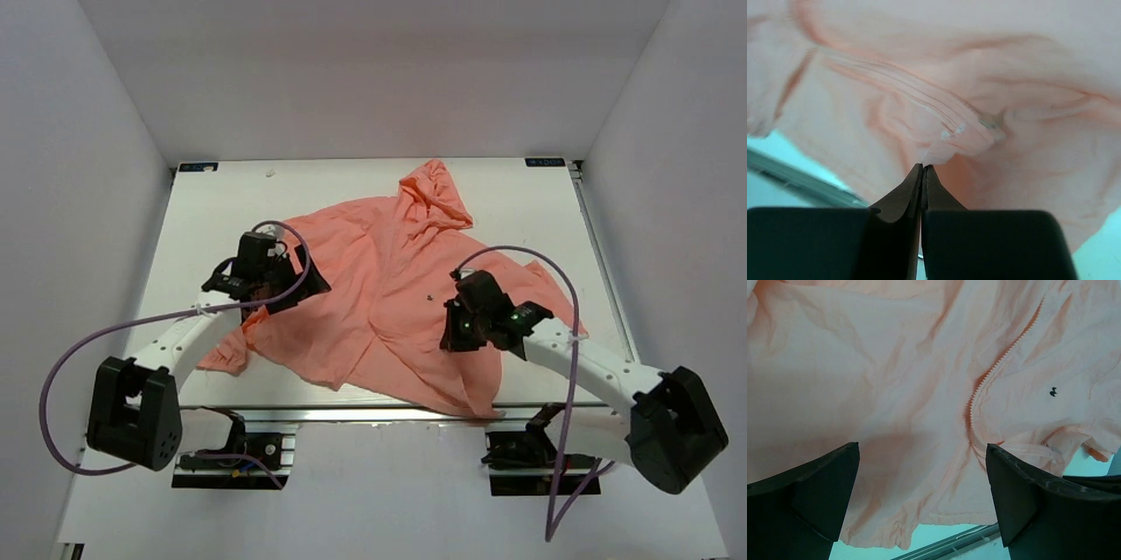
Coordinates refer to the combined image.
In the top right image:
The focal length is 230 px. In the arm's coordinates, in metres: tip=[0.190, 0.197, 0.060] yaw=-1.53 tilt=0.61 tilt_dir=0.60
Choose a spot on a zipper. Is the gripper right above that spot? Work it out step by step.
Zipper: at (922, 100)
Spot straight below the gripper: (945, 144)
Offset right in the picture: about -0.021 m
Offset up in the picture: about 0.035 m
Picture right, in the arm's axes = (cos(yaw), sin(yaw)) = (cos(-1.53), sin(-1.53)) = (0.041, -0.999)
Picture up, in the arm's axes = (-sin(yaw), cos(yaw)) = (0.999, 0.041)
Move = offset right * picture right + offset up * picture up = -0.021 * (0.041, -0.999) + 0.035 * (0.999, 0.041) = (0.034, 0.022) m
Target = tip + move = (0.190, 0.197) + (0.034, 0.022) = (0.224, 0.219) m
Length of the move = sqrt(0.034^2 + 0.022^2) = 0.040 m
Lined up (within 0.02 m)? 0.040 >= 0.02, so no
